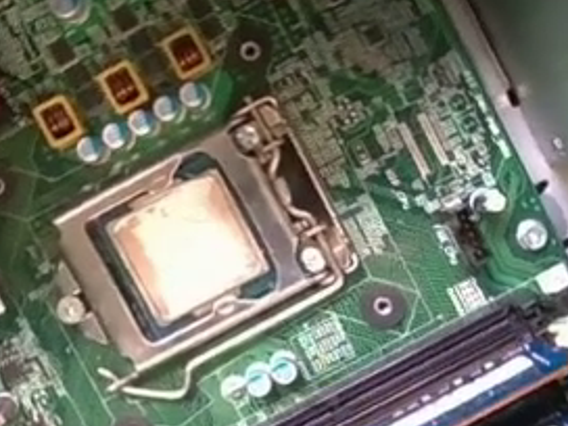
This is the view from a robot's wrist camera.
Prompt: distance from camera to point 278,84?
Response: It's about 216 millimeters away.

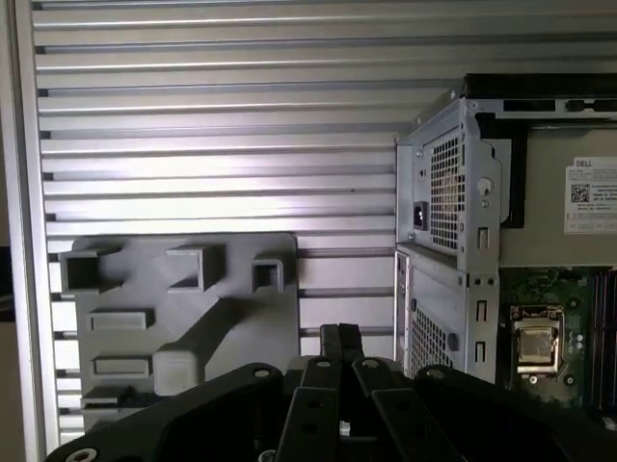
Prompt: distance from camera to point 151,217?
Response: It's about 368 millimeters away.

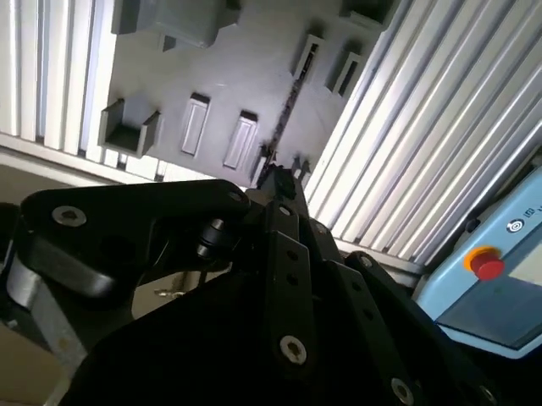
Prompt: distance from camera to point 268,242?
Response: It's about 94 millimeters away.

